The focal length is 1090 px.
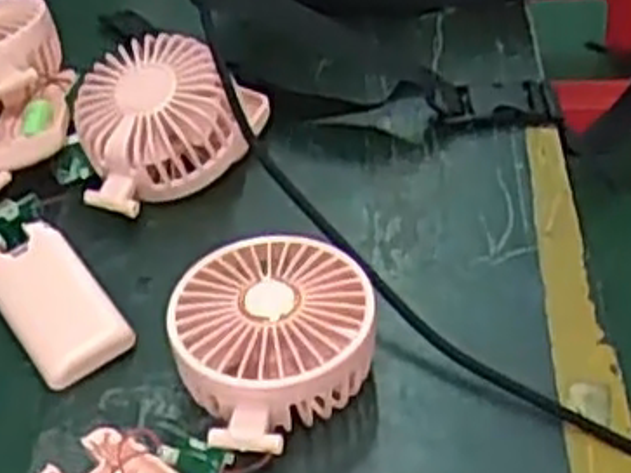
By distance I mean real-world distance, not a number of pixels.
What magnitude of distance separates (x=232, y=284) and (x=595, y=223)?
1.285 metres

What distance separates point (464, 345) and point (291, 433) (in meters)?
0.090

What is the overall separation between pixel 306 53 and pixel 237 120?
0.223ft

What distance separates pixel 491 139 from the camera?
0.612 metres

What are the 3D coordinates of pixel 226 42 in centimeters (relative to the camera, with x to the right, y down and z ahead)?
(-4.9, -10.7, 60.2)

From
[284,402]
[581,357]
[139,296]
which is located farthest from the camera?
[139,296]

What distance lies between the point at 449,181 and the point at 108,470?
244 mm

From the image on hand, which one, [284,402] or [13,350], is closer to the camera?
[284,402]

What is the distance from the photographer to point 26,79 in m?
0.611

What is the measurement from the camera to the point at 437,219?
56.1 cm

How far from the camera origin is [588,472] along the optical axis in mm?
441

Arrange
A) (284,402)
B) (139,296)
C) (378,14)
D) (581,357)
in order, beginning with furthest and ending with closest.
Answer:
1. (378,14)
2. (139,296)
3. (581,357)
4. (284,402)

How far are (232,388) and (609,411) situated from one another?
16.3 centimetres

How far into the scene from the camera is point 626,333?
1.526 metres

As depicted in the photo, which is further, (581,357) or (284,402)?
(581,357)

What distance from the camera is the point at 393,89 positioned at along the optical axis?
0.621 metres

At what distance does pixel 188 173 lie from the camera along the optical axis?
0.576 m

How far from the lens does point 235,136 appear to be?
22.54 inches

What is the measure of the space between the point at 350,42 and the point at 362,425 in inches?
10.09

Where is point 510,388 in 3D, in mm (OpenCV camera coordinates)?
(85, 66, 471)

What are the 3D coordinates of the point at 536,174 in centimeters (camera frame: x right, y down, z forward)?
(11.9, -3.3, 58.5)

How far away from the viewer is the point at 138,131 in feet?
1.828

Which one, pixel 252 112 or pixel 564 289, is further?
pixel 252 112
